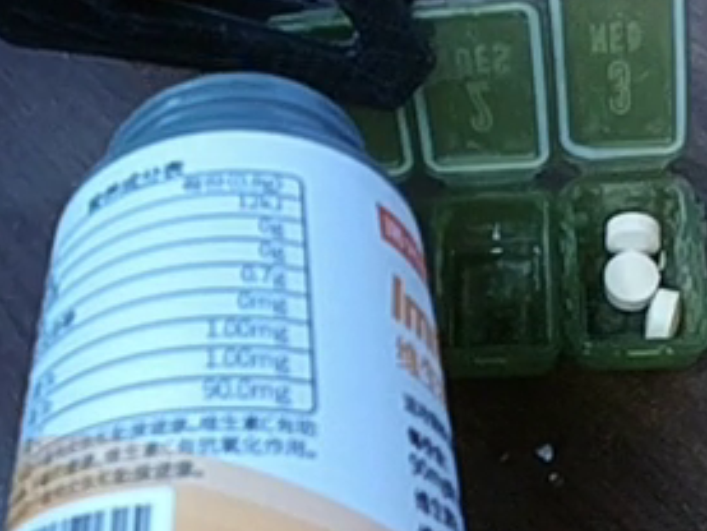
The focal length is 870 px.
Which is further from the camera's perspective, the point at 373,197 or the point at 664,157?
the point at 664,157

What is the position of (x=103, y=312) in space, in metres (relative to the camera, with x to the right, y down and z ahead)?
(-0.026, 0.005, 0.087)

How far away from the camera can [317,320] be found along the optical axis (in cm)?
8.6

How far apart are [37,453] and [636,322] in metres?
0.127

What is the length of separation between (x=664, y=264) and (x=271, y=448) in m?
0.120

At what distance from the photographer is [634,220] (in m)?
0.171

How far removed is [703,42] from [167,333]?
7.53 inches

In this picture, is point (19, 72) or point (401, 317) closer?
point (401, 317)

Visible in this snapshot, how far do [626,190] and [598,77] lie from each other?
26mm

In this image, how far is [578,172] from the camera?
0.565ft

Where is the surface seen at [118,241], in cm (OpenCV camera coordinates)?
(-2.6, -0.3, 9.2)

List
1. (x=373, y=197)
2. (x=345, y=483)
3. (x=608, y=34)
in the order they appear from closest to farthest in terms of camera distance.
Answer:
(x=345, y=483), (x=373, y=197), (x=608, y=34)

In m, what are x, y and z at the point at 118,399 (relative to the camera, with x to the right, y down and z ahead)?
(-0.022, 0.013, 0.079)

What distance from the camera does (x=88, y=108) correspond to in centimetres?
25.6

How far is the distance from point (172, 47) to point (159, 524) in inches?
4.12

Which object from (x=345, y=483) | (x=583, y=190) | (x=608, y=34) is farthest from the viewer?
(x=583, y=190)

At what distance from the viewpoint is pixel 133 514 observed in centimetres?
7.1

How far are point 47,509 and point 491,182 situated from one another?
0.407ft

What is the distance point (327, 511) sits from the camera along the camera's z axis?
0.239 ft

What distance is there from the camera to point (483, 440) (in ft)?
0.578

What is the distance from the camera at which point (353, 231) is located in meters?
0.097

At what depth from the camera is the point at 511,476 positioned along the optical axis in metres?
0.171

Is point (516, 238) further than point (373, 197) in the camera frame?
Yes
